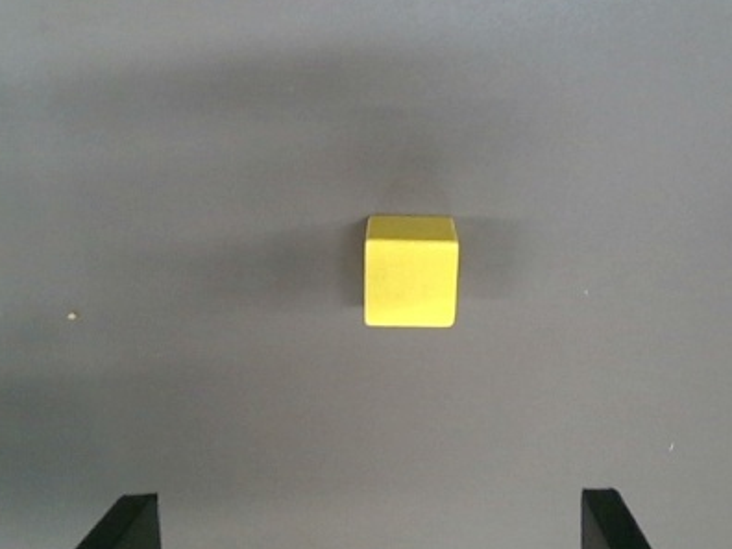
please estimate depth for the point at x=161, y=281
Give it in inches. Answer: about 17.4 in
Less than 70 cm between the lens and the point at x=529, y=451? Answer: yes
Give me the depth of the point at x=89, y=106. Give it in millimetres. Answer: about 407 mm
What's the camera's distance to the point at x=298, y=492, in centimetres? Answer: about 49.1 cm
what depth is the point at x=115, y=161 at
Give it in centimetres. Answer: about 41.7 cm
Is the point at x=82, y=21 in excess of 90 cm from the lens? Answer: no
